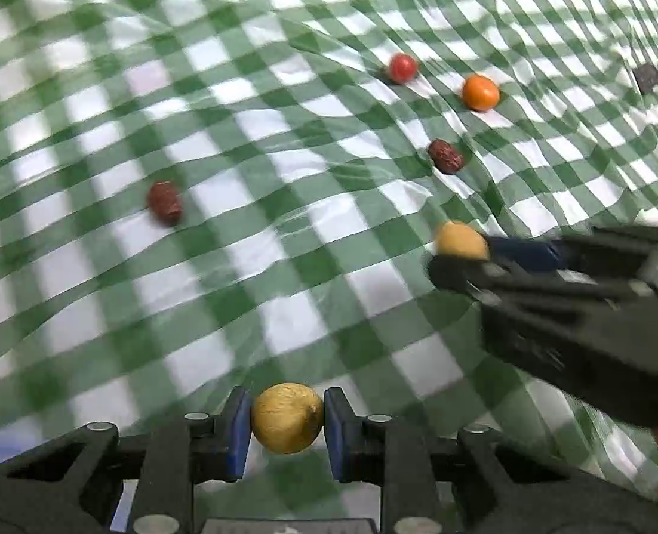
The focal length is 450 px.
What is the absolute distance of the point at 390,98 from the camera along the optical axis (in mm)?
383

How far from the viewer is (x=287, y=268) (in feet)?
0.903

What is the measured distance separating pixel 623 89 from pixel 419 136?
355 mm

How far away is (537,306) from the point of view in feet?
0.432

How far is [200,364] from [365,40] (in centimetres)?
37.5

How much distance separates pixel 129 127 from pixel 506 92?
0.371m

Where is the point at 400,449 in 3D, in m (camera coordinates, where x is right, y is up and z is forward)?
(0.016, -0.038, 0.086)

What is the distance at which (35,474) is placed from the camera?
0.067 metres

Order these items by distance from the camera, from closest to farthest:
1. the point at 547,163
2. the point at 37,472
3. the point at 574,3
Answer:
the point at 37,472, the point at 547,163, the point at 574,3

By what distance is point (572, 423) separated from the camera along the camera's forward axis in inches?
8.63

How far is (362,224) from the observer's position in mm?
301

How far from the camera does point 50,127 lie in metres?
0.329

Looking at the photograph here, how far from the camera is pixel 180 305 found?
25.1cm

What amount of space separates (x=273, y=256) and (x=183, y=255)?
58mm

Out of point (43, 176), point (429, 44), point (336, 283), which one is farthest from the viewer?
point (429, 44)

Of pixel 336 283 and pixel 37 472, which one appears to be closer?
pixel 37 472

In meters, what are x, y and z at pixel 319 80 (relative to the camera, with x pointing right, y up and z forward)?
(-0.006, 0.173, 0.387)

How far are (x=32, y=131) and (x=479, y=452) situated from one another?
1.365 ft

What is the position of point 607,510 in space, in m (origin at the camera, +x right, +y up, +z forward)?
(0.048, -0.039, 0.055)

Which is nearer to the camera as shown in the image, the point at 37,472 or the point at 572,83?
the point at 37,472

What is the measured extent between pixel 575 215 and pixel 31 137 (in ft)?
1.577

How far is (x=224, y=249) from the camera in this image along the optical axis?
27.8 cm
